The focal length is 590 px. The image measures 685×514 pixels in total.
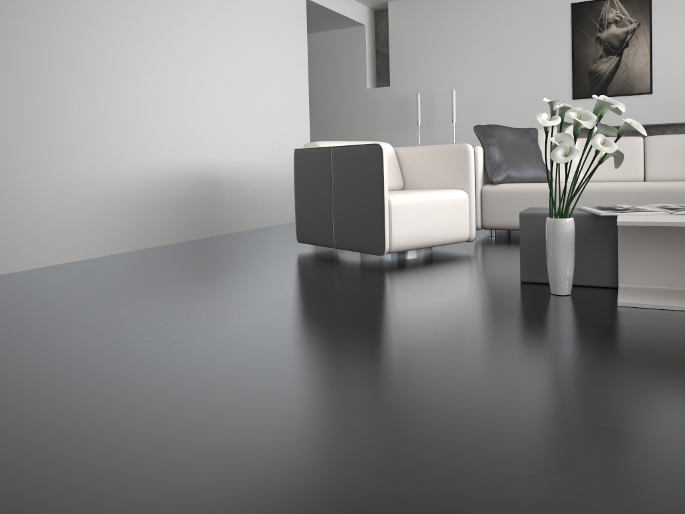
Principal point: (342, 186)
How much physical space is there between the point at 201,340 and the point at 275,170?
3.71m

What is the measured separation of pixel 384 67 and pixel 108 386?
21.0 ft

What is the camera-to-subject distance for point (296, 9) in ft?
19.3

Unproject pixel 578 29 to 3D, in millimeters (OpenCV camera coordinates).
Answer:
(2460, -1634, 6126)

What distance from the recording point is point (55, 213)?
11.5ft

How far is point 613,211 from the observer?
8.01 ft

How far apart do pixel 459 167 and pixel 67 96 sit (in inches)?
95.7

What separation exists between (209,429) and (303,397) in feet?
0.81

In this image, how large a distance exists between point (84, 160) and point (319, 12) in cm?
368

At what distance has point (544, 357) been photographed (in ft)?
5.35

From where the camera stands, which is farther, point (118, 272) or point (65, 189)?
point (65, 189)

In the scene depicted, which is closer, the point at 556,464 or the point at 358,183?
the point at 556,464

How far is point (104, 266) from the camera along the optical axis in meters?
3.41

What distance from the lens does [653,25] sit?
581 centimetres

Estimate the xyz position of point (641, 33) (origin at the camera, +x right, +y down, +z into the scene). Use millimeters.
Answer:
(2978, -1516, 5860)

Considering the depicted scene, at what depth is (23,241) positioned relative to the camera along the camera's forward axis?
3.32m

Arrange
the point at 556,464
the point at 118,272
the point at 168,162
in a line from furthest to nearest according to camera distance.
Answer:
the point at 168,162
the point at 118,272
the point at 556,464

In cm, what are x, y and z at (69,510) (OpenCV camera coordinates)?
(-44, 53, 96)

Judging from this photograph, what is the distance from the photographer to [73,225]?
3612mm

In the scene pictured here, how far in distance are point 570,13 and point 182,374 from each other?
5.86m

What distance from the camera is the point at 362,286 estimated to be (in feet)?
8.71

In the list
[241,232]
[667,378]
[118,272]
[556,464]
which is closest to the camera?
[556,464]
